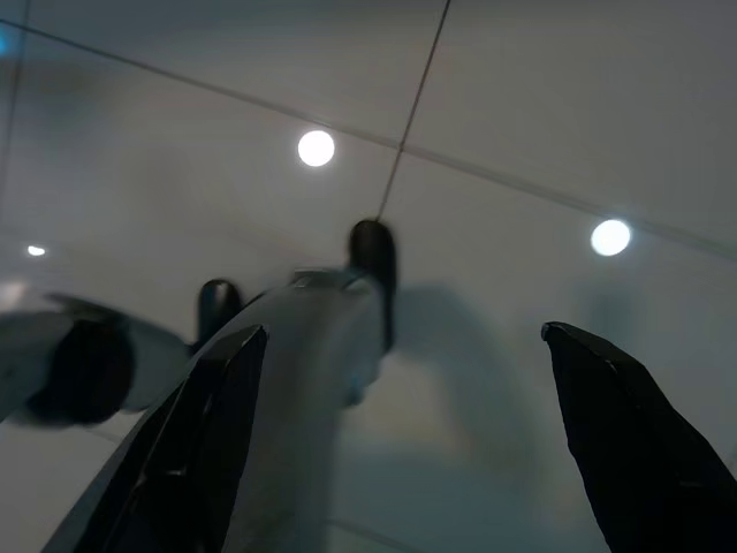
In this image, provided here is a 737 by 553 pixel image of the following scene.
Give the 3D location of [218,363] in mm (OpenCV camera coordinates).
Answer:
(-28, 17, 87)

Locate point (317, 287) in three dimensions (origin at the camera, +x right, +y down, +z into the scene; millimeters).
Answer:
(-36, 11, 329)

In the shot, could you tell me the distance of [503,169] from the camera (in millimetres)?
597

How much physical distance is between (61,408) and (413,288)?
41.6cm

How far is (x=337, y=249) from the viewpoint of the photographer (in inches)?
24.43

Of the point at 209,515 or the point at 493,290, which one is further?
the point at 493,290

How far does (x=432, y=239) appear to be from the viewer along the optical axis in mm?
611

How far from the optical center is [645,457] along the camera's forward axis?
76 millimetres

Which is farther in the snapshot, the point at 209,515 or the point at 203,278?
the point at 203,278

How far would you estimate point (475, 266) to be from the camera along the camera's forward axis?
0.609 meters

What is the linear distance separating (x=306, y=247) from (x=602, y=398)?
55.6 centimetres

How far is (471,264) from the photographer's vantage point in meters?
0.609

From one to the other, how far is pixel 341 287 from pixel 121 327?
169 mm

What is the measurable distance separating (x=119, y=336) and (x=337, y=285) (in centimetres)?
17.0

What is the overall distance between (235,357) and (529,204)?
570mm

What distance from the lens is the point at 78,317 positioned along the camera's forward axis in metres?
0.325

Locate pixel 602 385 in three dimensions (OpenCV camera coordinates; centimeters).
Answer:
(4.5, 2.2, 8.9)

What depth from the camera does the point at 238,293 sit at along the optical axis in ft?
2.093

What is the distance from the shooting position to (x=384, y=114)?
1.991 ft

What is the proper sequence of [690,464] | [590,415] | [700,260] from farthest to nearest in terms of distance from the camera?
[700,260], [590,415], [690,464]

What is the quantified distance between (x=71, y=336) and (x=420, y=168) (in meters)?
0.437

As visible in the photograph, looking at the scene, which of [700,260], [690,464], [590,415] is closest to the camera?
[690,464]

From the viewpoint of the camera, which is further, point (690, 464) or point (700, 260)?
point (700, 260)
